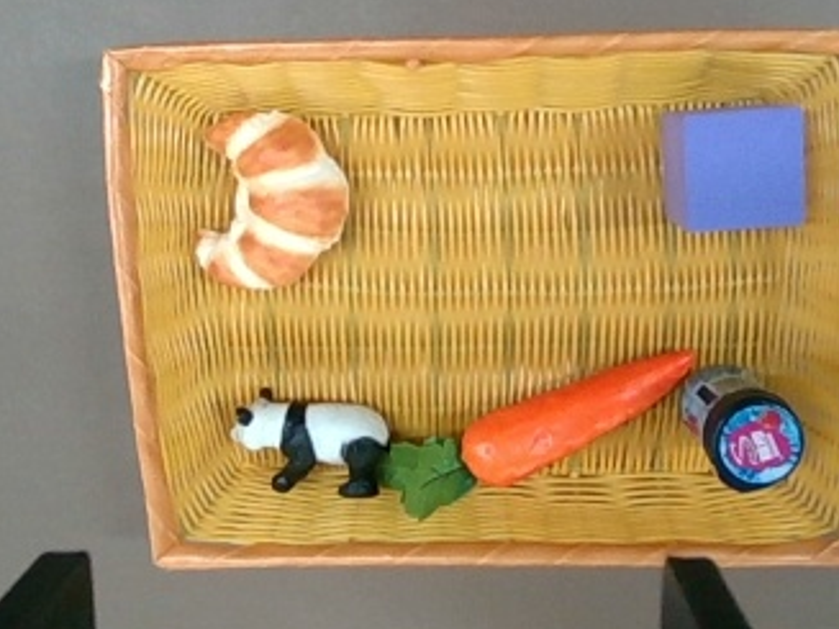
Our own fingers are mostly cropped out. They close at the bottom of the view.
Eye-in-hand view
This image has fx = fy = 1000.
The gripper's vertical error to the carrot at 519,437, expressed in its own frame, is 83 mm down.
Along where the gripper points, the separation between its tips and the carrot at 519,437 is 393 mm.
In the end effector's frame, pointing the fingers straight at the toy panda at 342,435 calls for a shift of 46 mm left and 84 mm down.
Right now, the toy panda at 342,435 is 414 mm from the gripper tips.
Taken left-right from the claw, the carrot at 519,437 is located 55 mm right.
